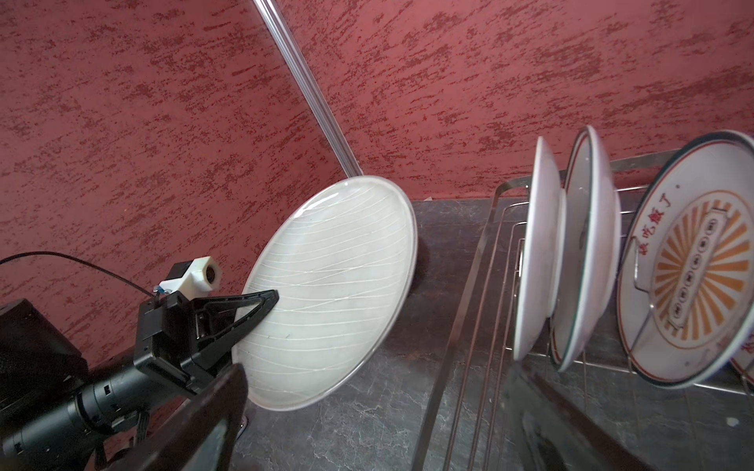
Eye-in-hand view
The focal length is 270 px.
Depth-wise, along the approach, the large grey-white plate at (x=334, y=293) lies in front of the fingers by 12.6 centimetres.
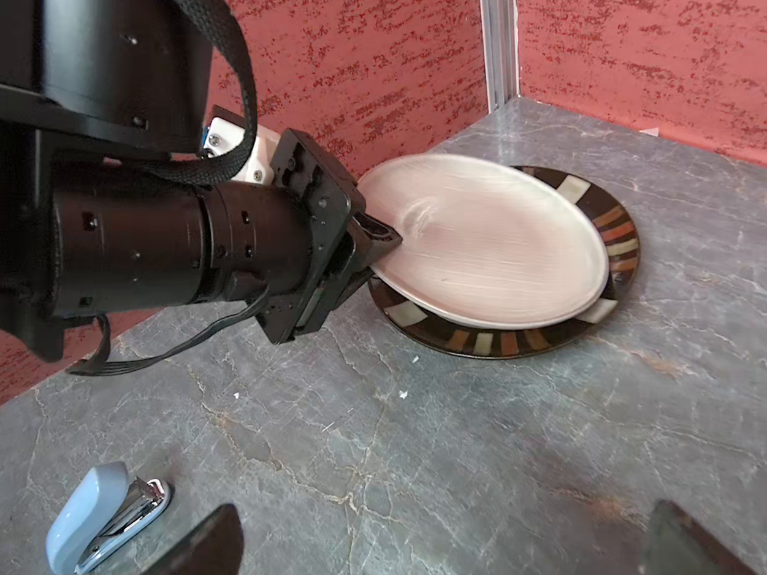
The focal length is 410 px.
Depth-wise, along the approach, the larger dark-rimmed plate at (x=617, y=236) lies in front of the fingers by 25.8 centimetres.
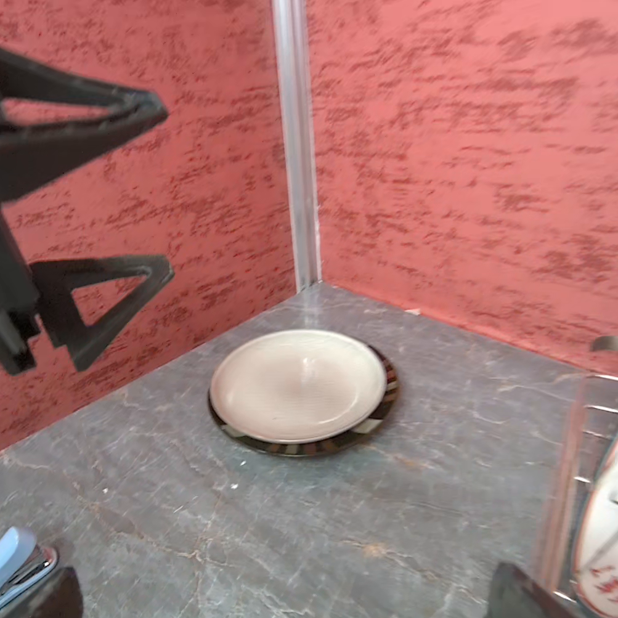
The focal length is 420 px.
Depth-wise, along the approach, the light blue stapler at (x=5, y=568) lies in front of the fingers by 16.6 centimetres.
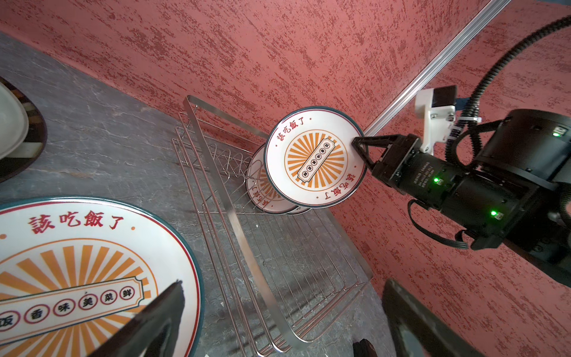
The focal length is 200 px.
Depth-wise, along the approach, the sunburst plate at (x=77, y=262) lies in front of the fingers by 7.4 centimetres.
